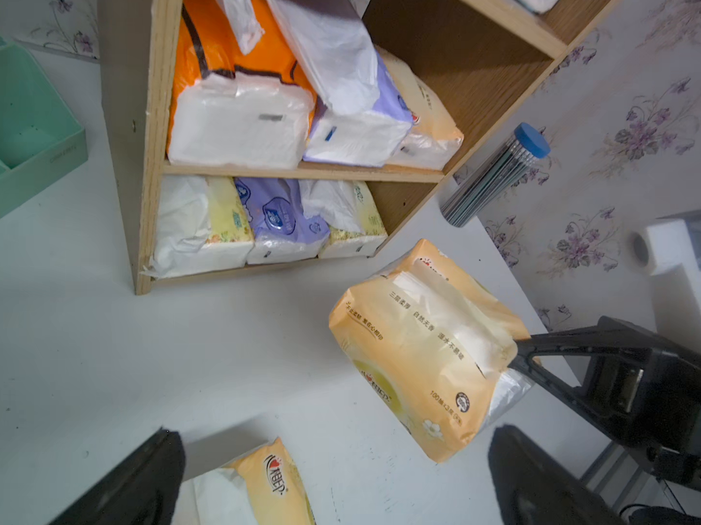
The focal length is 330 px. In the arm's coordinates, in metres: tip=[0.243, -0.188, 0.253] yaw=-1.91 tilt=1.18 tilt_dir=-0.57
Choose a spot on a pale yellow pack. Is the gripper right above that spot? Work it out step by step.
Pale yellow pack: pixel (427, 333)
Going straight down, the gripper lands at: (209, 491)
Offset right in the image ~ 0.099 m
Offset up in the image ~ 0.078 m
Image right, in the arm's axes = (cos(yaw), sin(yaw)) = (cos(-1.91), sin(-1.91)) = (-0.333, -0.943)
Image up, in the arm's axes = (-sin(yaw), cos(yaw)) = (0.943, -0.333)
Move = offset right * image right + offset up * image up = 0.099 * (-0.333, -0.943) + 0.078 * (0.943, -0.333) = (0.041, -0.119) m
New position = tip + move = (0.243, -0.188) + (0.041, -0.119) = (0.284, -0.307) m
Distance to move = sqrt(0.041**2 + (-0.119)**2) = 0.126 m
Lined up (within 0.02 m)? 0.126 >= 0.02, so no
